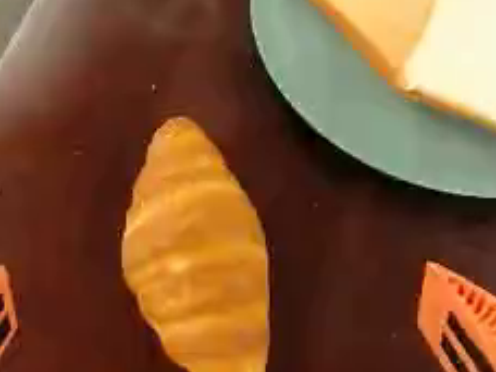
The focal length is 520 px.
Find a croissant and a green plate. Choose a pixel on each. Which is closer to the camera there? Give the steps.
Croissant: at (192, 236), depth: about 23.1 cm
Green plate: at (401, 138), depth: about 29.8 cm
Compare the depths: 23.1 < 29.8
Closer: croissant
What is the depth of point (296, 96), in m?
0.300
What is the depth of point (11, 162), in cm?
29.9
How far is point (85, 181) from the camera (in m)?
0.293
